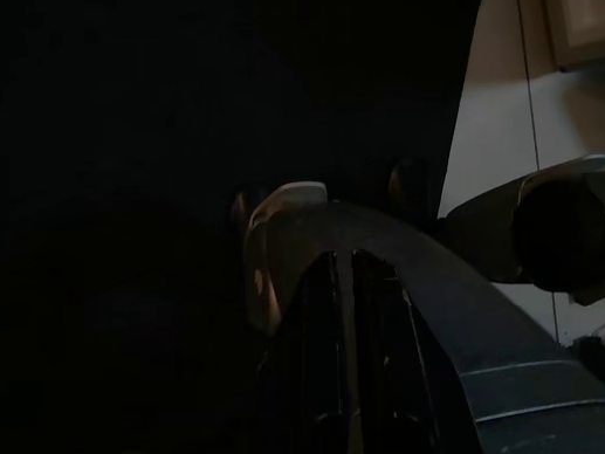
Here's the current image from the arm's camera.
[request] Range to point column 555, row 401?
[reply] 12.1 centimetres
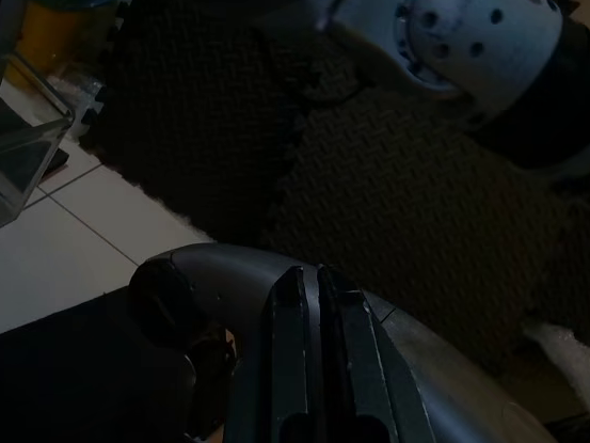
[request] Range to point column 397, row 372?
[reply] 7.6 centimetres
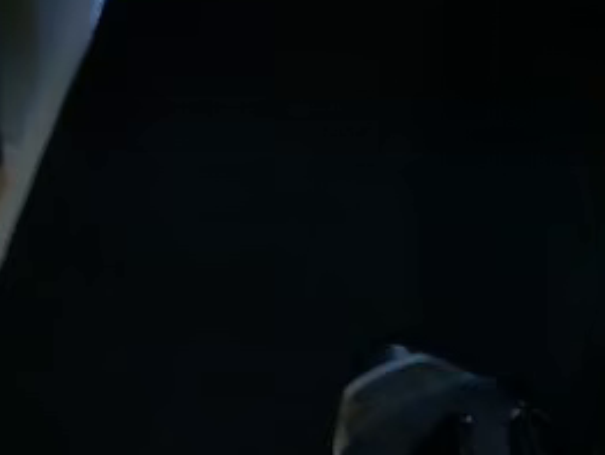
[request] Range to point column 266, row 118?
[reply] 57.2 centimetres
